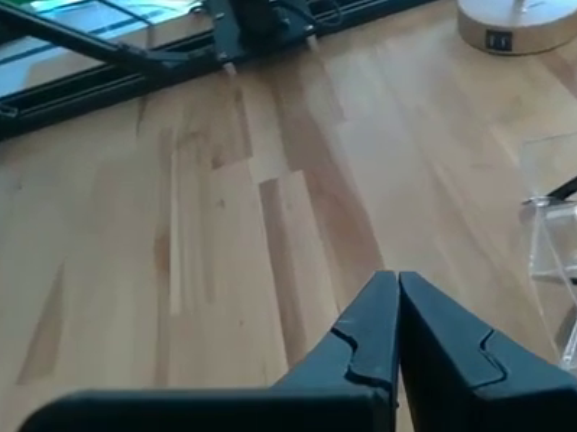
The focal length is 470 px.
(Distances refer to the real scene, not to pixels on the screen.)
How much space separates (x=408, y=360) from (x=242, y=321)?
0.953 feet

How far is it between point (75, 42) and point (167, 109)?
4.63 inches

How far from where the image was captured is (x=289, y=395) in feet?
0.119

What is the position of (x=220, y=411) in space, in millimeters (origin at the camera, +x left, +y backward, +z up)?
(5, -36, -14)

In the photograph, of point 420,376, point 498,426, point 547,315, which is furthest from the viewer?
point 547,315

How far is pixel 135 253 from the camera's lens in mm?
448

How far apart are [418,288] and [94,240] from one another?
43.4cm

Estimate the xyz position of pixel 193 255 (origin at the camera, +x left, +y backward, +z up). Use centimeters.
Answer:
(8.1, -42.6, -3.4)

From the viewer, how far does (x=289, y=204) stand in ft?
1.406

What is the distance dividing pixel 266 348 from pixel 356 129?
23.2 centimetres

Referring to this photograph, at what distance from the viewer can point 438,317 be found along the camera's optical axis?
7.7 cm

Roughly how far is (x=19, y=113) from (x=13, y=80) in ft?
0.375

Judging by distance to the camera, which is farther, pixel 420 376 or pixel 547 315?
pixel 547 315

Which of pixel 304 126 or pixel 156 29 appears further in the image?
pixel 156 29

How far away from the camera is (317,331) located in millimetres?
343

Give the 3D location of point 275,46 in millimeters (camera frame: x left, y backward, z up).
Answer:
(14, -570, 203)

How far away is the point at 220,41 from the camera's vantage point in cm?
59.3

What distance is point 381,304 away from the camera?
0.275ft

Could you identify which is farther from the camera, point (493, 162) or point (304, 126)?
point (304, 126)

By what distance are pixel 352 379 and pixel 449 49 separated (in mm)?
514

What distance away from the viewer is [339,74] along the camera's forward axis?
1.736 ft

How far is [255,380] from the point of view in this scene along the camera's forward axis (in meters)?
0.335

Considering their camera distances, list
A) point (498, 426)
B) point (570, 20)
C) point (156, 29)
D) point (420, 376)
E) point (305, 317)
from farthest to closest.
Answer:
point (156, 29) → point (570, 20) → point (305, 317) → point (420, 376) → point (498, 426)
